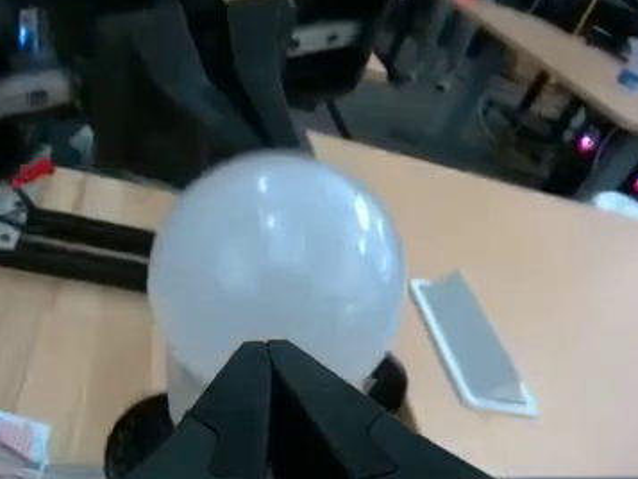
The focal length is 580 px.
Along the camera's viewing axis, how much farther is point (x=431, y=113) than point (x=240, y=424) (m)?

3.76 m

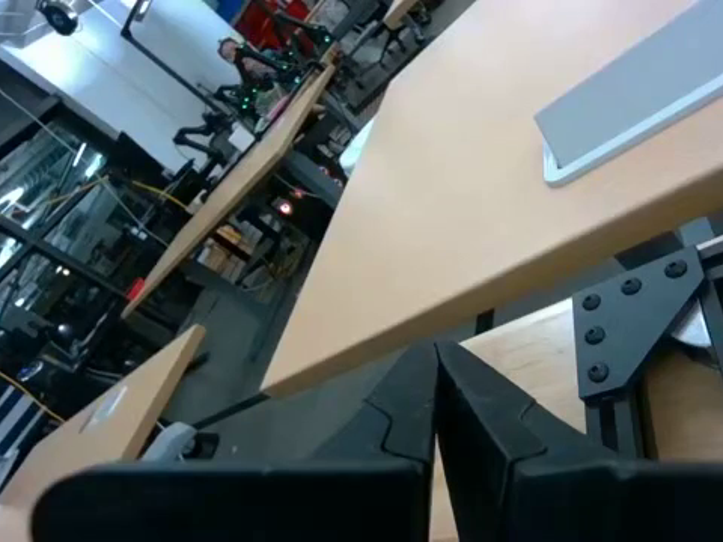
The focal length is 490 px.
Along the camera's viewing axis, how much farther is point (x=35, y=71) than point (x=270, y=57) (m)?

1.59 m

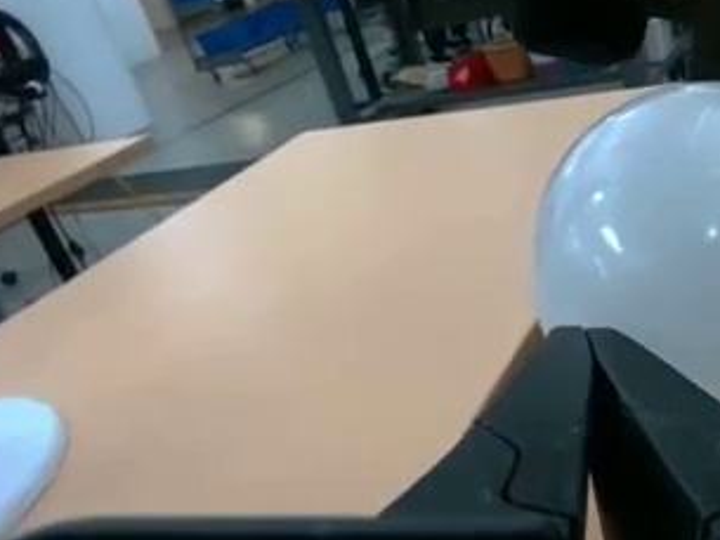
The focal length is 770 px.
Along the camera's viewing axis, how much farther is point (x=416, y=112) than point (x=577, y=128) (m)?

1.71 m

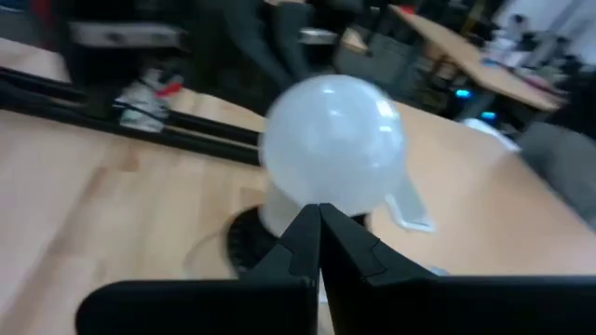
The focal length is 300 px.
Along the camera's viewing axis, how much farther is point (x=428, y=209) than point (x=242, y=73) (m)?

0.42 m

